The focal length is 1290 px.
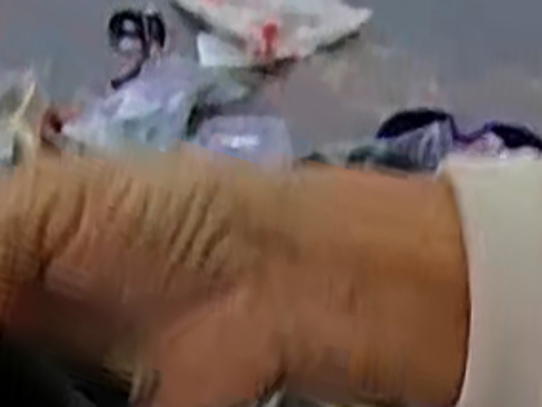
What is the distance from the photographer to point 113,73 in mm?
1097

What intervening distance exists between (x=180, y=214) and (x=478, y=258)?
71mm

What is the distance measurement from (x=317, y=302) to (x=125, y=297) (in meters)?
0.045

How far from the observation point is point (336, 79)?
1.124 m

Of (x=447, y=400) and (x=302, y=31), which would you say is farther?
(x=302, y=31)

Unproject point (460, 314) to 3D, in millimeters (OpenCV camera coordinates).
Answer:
(44, 26, 299)

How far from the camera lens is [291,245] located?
0.299 metres

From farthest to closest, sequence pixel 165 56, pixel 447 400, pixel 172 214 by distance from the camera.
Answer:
pixel 165 56, pixel 447 400, pixel 172 214

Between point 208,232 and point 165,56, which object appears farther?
point 165,56

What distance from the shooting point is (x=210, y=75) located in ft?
3.629

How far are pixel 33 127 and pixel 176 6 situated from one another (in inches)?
10.19

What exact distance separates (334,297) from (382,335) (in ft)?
0.048

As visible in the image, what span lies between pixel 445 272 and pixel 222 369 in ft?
0.186

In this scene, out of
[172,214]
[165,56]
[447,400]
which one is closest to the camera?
[172,214]

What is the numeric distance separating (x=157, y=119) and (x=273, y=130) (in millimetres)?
98

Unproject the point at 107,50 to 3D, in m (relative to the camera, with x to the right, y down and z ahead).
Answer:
(-0.138, -0.129, 1.094)

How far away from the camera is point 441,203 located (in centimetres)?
30.7

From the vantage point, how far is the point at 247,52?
1127 mm

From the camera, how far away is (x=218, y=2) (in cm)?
118.3

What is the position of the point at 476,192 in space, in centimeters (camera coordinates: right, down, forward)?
(5.0, -0.3, 31.0)

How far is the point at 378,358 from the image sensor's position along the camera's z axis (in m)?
0.304

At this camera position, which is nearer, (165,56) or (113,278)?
(113,278)

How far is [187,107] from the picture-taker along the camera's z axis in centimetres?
99.8
